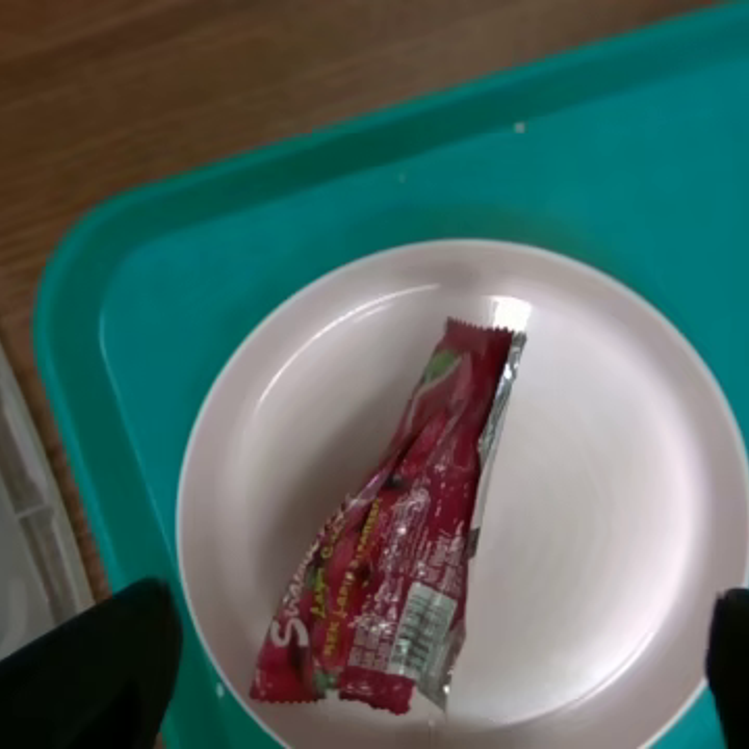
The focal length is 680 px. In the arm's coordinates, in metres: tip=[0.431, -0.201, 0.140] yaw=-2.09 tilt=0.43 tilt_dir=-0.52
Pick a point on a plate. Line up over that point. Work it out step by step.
Plate: at (618, 523)
Where the gripper would land: (443, 472)
Error right in the image ≈ 0.060 m
Error up in the image ≈ -0.020 m
Image right, in the arm's axes = (cos(yaw), sin(yaw)) = (cos(-2.09), sin(-2.09)) = (-0.496, -0.868)
Image up, in the arm's axes = (-sin(yaw), cos(yaw)) = (0.868, -0.496)
Move = error right × image right + error up × image up = 0.060 × (-0.496, -0.868) + (-0.020) × (0.868, -0.496) = (-0.047, -0.042) m
Goal = tip + move = (0.431, -0.201) + (-0.047, -0.042) = (0.384, -0.243) m
Distance to move = √((-0.047)² + (-0.042)²) = 0.063 m
Lined up before the move (within 0.02 m)? 0.063 ≥ 0.02, so no
